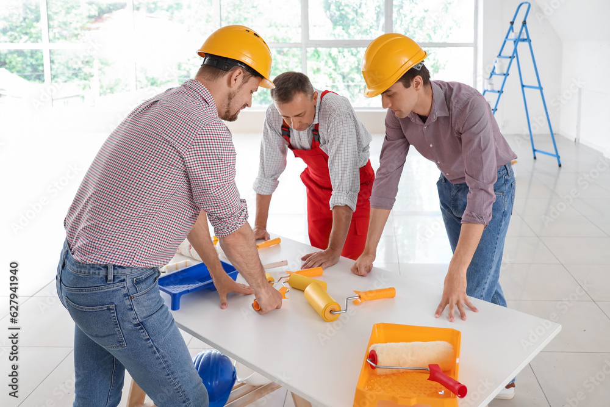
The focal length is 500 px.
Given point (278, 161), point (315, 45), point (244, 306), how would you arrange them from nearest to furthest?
point (244, 306) < point (278, 161) < point (315, 45)

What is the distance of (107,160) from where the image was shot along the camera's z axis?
135 cm

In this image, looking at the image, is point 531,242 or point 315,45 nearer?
point 531,242

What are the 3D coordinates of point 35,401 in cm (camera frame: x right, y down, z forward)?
(-122, 89, 226)

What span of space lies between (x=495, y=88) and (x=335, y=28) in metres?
2.96

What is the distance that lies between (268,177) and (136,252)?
1191 millimetres

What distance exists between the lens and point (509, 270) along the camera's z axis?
3475 millimetres

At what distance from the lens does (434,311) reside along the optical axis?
1.57m

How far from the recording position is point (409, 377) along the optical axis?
1252 mm

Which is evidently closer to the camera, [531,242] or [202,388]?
[202,388]

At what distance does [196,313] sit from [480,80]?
327 inches

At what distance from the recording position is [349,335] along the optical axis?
1.45m

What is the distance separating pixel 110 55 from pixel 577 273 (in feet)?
28.9

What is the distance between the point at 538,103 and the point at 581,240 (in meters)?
5.24

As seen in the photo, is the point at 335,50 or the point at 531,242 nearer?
the point at 531,242

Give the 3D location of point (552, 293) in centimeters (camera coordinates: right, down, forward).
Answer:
(154, 56, 312)

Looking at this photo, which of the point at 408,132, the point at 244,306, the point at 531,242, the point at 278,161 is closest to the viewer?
the point at 244,306

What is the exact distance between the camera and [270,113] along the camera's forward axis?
242 centimetres

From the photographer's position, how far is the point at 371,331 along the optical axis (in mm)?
1418

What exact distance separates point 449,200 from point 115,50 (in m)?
8.85

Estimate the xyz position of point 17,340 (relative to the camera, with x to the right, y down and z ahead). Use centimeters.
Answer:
(-155, 74, 271)

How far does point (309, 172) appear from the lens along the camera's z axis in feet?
8.95

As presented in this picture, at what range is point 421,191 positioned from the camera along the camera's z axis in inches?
219
